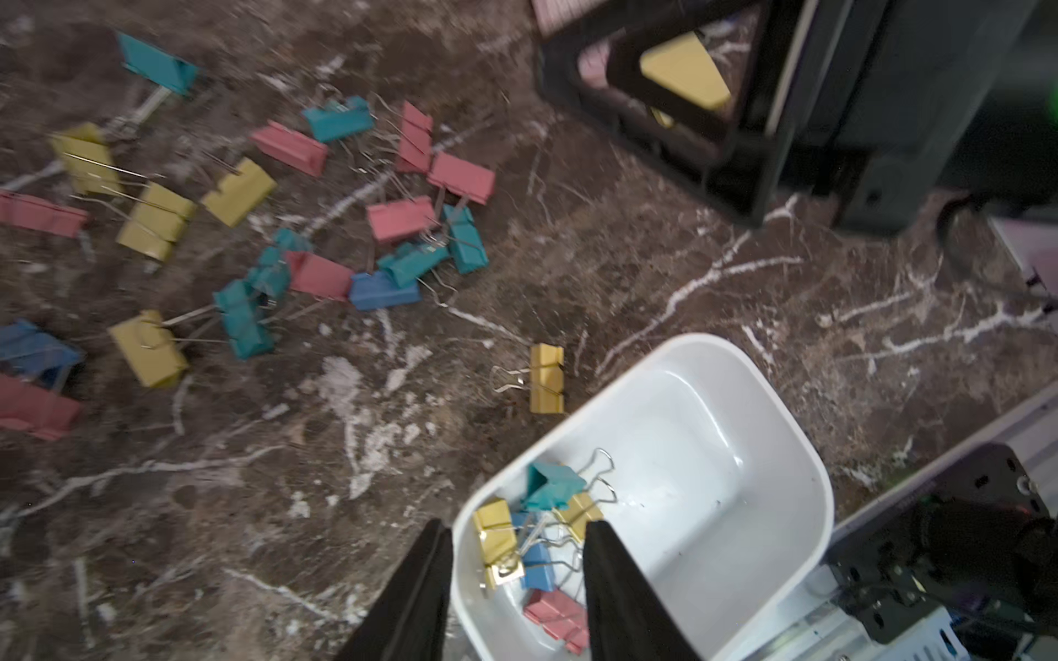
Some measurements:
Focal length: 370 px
In a horizontally flipped copy of this photo, is the teal binder clip at [556, 483] to the right or left of the pink clip at [288, 145]?
Left
After a horizontal flip (left swapped with right), which half of the image would the blue binder clip at [152, 63] be in, left or right?
Right
Starting a slow upward pan at the bottom of the picture, which would a viewer see before the other: the teal binder clip at [556, 483] or the pink clip at [288, 145]?
The teal binder clip
Which side of the blue binder clip at [152, 63], right or left from the camera's view, is nearer to the teal binder clip at [556, 483] for a hand to reach in?
Right
Sweeping your gaze down the frame from its upper edge, which would you notice first, the blue binder clip at [152, 63] or the teal binder clip at [556, 483]?
The blue binder clip
